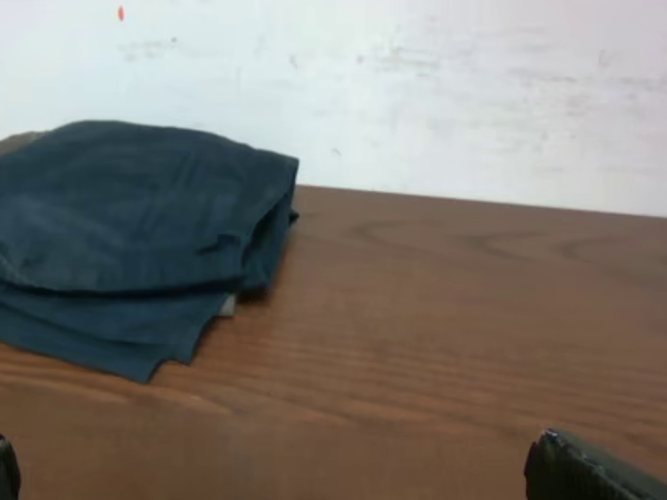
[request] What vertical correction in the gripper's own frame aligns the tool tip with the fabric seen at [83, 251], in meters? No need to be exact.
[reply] Move 0.09 meters down.
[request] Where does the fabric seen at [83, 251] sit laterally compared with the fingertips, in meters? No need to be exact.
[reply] About 0.14 meters to the left.
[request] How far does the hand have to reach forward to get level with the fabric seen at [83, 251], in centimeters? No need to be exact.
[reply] 28 centimeters from the fingertips.
